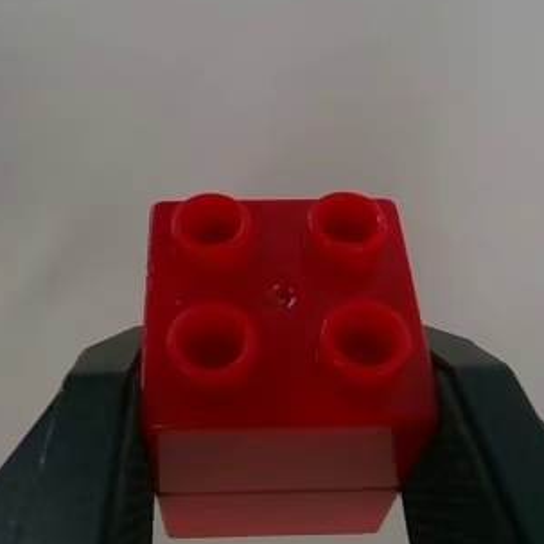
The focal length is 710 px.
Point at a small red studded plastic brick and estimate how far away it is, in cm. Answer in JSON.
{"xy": [282, 372], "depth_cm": 7.5}
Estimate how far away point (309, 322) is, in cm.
7.8
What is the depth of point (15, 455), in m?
0.066
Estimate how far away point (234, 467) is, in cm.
7.9
